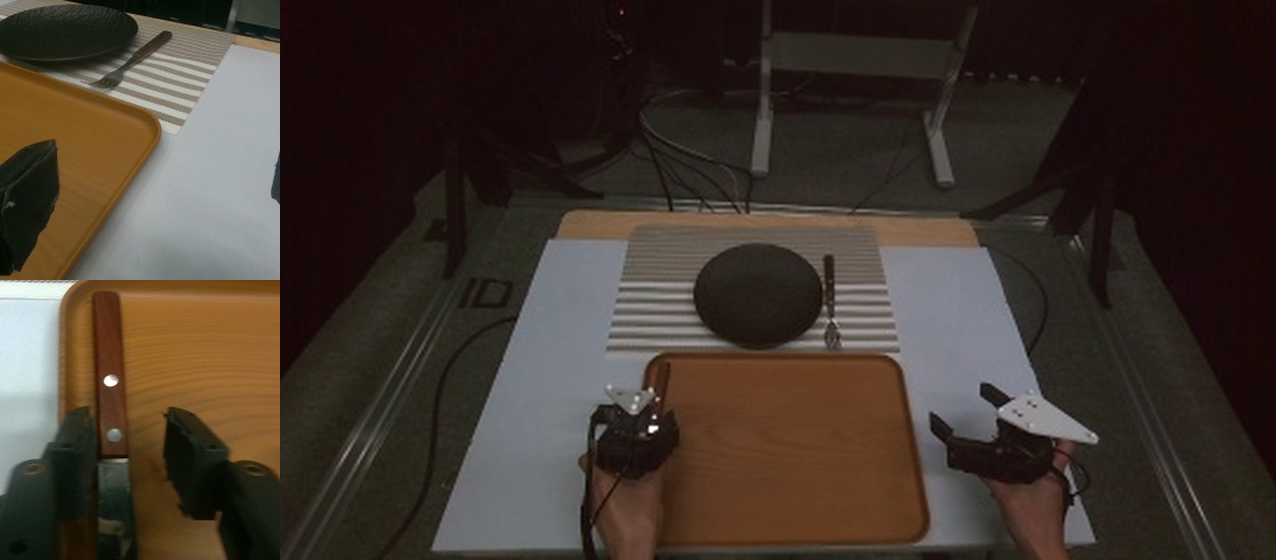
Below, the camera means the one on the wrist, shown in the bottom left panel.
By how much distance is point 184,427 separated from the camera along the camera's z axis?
86mm

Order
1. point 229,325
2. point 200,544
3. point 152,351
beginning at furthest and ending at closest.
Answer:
point 229,325 > point 152,351 > point 200,544

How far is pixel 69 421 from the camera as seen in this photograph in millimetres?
85

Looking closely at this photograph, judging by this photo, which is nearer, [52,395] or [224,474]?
[224,474]

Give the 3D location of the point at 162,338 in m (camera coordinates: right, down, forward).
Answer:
(0.013, -0.047, 0.149)

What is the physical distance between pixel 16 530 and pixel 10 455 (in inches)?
2.80

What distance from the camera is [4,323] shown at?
0.137 metres

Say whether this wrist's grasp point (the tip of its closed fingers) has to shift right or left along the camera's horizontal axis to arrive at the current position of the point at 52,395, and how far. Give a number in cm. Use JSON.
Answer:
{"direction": "left", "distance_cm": 3.8}

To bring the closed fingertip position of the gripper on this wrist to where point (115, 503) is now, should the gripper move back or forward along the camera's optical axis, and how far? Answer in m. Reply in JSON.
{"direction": "back", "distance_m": 0.029}

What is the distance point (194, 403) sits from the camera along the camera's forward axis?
135mm

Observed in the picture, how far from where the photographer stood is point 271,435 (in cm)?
13.6

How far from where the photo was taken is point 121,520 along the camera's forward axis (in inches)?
3.26

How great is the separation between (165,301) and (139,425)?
0.287 ft

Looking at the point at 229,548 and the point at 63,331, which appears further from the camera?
the point at 63,331

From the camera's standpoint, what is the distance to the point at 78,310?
0.143 meters

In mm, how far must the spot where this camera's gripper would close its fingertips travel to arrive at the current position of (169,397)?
34

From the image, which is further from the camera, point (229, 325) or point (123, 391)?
point (229, 325)

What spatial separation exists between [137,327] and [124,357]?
3.1 centimetres

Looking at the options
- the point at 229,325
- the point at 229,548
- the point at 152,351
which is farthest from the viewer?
the point at 229,325

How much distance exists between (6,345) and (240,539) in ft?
0.451

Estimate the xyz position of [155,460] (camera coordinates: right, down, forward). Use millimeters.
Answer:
(7, 18, 118)

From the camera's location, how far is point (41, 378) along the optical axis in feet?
0.417

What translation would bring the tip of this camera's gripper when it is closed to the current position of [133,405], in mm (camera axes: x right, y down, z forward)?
(3, -15, 13)

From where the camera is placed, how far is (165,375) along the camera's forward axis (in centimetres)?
13.9

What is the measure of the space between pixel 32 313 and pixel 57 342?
27mm

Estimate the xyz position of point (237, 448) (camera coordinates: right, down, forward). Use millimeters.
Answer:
(46, 14, 129)

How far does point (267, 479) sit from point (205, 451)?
0.64 inches
